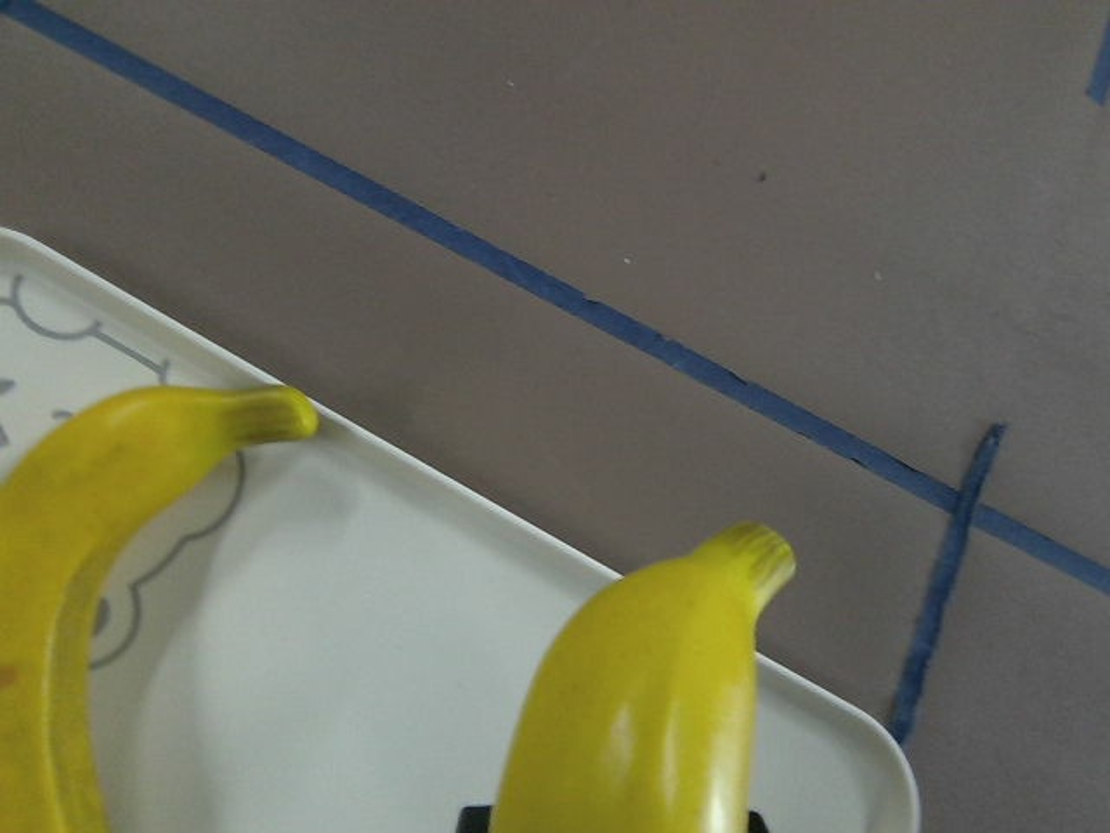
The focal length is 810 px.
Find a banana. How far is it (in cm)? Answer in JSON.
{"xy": [637, 715], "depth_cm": 14.1}
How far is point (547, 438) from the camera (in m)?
0.29
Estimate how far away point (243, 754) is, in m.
0.25
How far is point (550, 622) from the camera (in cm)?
27.8
